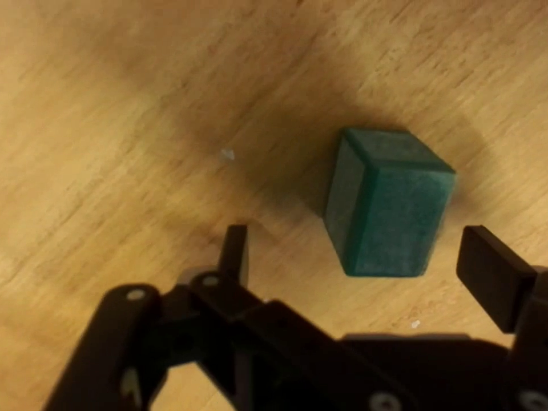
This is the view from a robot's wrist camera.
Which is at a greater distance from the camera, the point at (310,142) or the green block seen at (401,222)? The point at (310,142), by depth.
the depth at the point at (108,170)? I'd say 148 mm.
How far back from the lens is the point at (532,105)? About 155 mm from the camera.
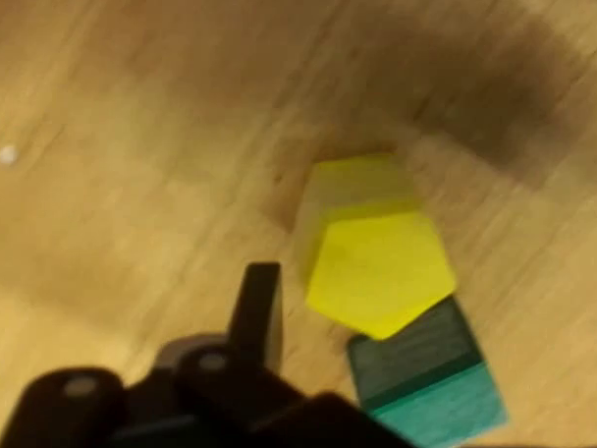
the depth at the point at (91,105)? I'd say 198 mm.
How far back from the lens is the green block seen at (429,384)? About 207 mm from the camera.
